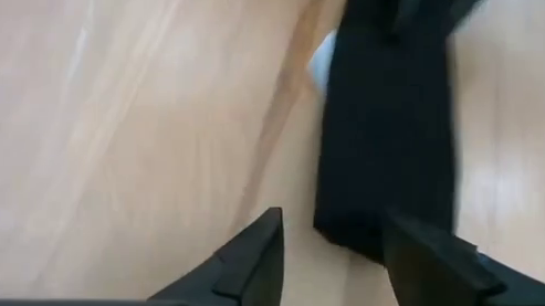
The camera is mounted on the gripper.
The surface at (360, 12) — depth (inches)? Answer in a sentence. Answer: The camera sees the surface at (360, 12) at a depth of 6.0 inches.
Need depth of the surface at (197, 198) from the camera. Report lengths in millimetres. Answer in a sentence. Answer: The surface at (197, 198) has a depth from the camera of 130 millimetres.
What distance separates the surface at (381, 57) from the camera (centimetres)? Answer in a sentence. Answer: From the lens, the surface at (381, 57) is about 14.0 centimetres away.
